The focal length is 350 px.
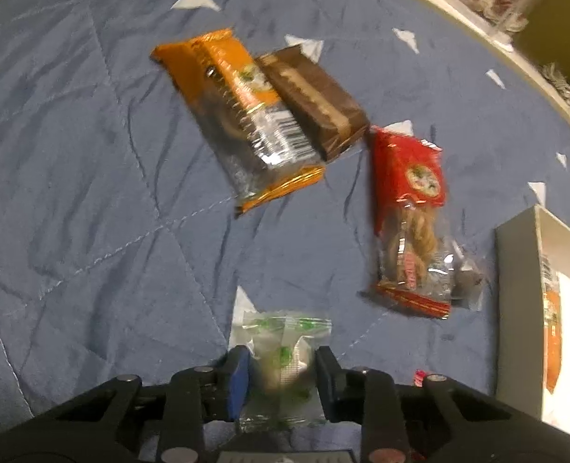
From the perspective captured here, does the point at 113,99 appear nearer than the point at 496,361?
Yes

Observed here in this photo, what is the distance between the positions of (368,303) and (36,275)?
0.180m

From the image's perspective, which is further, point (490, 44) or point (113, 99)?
point (490, 44)

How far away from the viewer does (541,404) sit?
0.165 m

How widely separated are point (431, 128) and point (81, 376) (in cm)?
31.2

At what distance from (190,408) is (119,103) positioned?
178mm

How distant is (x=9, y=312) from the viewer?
0.396ft

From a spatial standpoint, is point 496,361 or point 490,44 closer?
point 496,361

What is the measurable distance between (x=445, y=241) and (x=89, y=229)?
0.212 metres

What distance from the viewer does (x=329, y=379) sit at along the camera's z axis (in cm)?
10.5

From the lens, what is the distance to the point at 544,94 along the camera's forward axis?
472mm

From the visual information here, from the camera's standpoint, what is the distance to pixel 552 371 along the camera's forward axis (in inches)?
8.12

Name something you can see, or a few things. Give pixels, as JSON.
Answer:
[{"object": "clear green-printed candy wrapper", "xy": [284, 355]}]

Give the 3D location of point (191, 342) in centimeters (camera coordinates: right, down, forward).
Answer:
(-4.4, 5.1, 15.3)

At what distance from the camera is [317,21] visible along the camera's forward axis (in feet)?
0.922

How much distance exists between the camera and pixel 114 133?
6.89 inches

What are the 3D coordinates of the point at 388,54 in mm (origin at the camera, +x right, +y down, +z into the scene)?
(99, -176, 303)

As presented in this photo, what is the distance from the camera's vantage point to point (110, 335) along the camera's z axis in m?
0.139
